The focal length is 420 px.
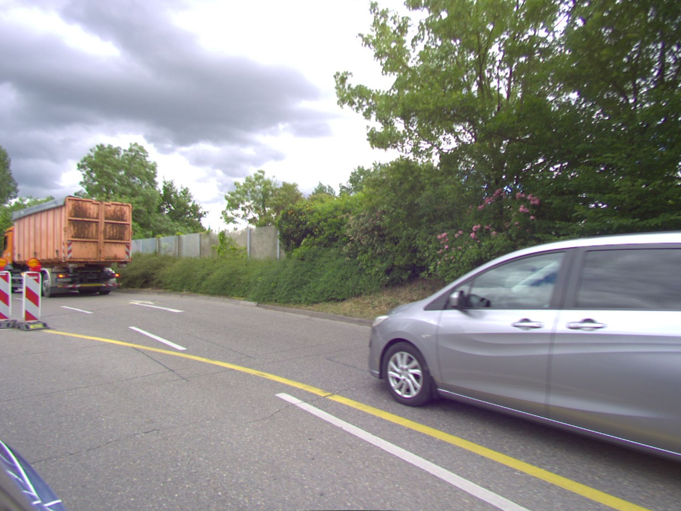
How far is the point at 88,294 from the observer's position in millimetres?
18091

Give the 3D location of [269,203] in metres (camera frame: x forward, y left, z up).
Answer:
(19.26, 3.19, 2.29)

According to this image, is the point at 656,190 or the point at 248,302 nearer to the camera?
the point at 656,190

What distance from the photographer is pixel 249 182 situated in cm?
1768

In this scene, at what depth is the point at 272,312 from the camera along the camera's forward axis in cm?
1218

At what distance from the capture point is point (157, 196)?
4561 centimetres

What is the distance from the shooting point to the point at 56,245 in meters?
17.0

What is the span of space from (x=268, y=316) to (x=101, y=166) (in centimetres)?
4143

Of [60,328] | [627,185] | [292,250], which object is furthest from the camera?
[292,250]

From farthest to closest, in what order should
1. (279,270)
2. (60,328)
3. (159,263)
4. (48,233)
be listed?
1. (159,263)
2. (48,233)
3. (279,270)
4. (60,328)

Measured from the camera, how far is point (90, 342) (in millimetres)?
8402

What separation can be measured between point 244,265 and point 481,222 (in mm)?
8975

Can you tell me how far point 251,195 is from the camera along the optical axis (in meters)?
17.3

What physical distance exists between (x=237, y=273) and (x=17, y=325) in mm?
6101

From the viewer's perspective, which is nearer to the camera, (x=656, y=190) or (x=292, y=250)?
(x=656, y=190)

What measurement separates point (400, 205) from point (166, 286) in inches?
480

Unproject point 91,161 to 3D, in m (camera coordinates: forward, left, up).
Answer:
(47.39, 27.24, 10.03)

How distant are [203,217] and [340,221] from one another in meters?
43.2

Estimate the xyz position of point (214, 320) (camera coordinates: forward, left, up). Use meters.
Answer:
(10.94, 3.20, -1.62)

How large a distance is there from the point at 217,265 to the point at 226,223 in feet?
6.57

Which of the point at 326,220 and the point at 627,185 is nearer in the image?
the point at 627,185

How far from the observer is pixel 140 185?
4679cm

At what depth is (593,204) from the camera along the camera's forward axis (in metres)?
9.35
